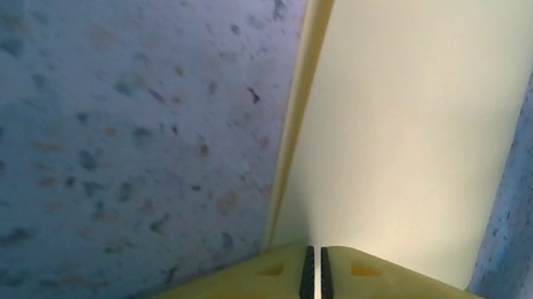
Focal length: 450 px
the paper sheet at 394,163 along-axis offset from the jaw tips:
2.4 cm.
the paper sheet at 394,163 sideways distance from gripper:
Right: 1.9 cm.
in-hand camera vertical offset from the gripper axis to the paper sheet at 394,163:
Up: 1.0 cm.
